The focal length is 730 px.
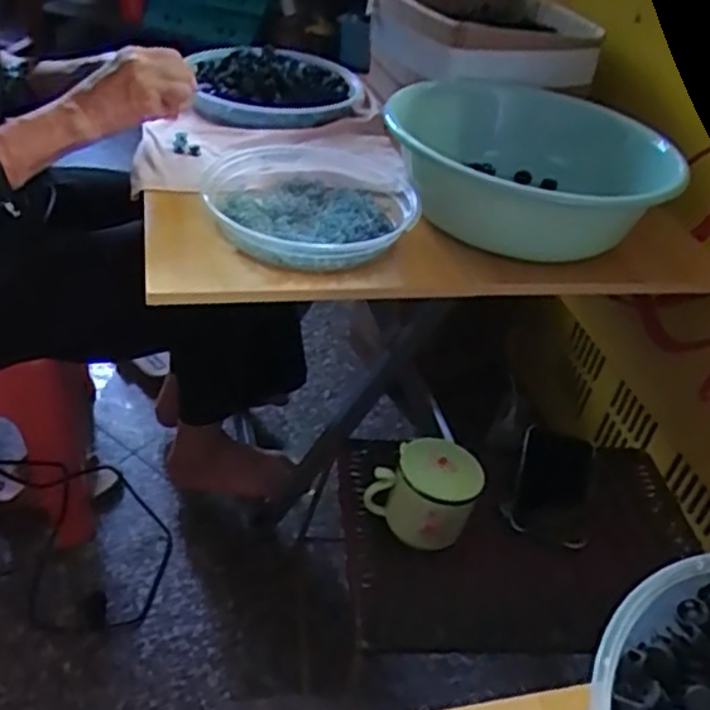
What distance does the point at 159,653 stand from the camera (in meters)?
1.058

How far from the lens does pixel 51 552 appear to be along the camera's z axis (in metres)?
1.234

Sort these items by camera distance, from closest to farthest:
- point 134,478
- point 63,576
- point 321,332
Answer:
point 63,576 → point 134,478 → point 321,332

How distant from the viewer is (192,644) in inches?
42.32

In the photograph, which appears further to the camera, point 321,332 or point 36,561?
point 321,332

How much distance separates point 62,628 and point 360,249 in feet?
2.532

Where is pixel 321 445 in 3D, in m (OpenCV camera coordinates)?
(-0.053, 0.143, 1.152)

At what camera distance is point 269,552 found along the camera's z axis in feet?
4.092

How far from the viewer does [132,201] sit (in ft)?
3.394

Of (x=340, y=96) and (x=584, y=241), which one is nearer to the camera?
(x=584, y=241)

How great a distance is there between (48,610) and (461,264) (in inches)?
33.36

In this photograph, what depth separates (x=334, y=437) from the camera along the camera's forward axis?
1.111 metres

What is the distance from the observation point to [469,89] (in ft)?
2.976

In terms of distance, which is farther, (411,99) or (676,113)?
(676,113)

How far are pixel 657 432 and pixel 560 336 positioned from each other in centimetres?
34.6

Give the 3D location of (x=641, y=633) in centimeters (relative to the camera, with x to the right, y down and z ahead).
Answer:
(14.9, 14.5, 37.8)

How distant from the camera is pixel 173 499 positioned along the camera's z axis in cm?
135.0

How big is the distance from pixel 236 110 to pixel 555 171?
0.574 m

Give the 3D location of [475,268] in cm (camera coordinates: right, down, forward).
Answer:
(12.8, -9.2, 77.0)

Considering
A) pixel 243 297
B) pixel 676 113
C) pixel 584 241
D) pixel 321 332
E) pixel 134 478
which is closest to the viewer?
pixel 243 297

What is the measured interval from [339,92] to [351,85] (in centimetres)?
6.0

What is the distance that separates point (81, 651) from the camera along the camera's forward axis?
1.064 meters

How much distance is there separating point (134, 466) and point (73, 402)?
0.664ft
